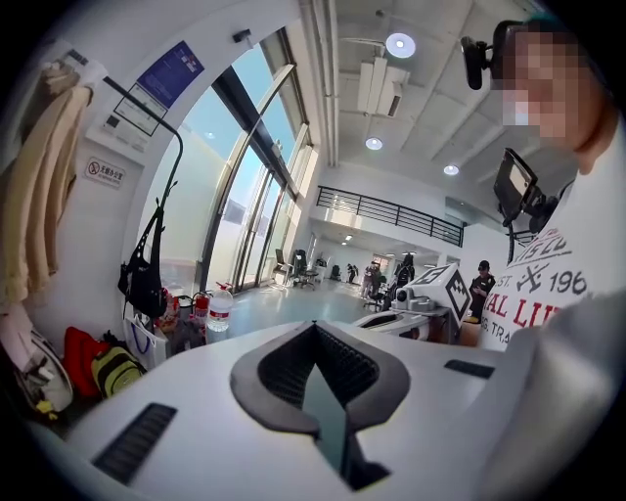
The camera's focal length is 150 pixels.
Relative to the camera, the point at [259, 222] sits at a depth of 9.0 feet.
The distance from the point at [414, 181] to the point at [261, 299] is 22.0 feet.
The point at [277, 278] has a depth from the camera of 13.5 feet.
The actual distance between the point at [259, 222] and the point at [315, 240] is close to 12.6 feet.
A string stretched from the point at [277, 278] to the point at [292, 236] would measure 4.3 feet.
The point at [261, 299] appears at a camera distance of 8.8 feet.
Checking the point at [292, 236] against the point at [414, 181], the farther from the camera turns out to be the point at [414, 181].
